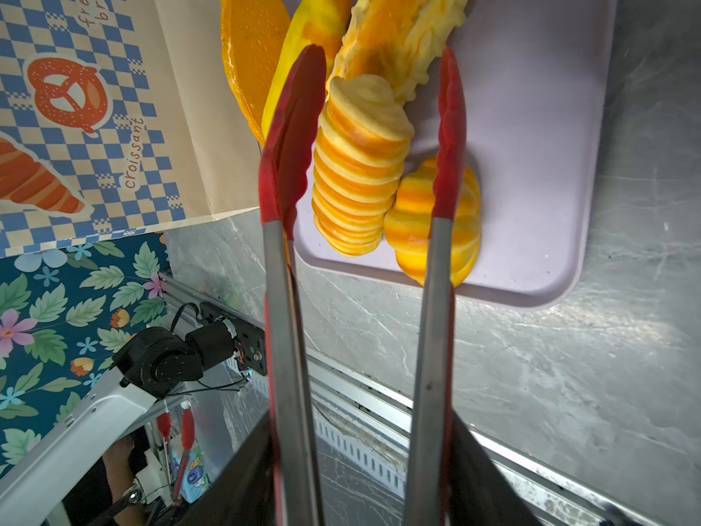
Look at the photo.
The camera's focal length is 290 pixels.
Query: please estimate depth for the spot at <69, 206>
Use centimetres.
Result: 23.5 cm
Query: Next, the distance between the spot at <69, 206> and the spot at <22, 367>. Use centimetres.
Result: 54.3 cm
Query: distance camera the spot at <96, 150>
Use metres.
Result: 0.249 m
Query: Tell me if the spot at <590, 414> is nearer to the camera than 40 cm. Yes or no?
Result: yes
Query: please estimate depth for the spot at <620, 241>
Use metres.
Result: 0.164 m
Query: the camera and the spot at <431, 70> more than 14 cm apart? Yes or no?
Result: yes
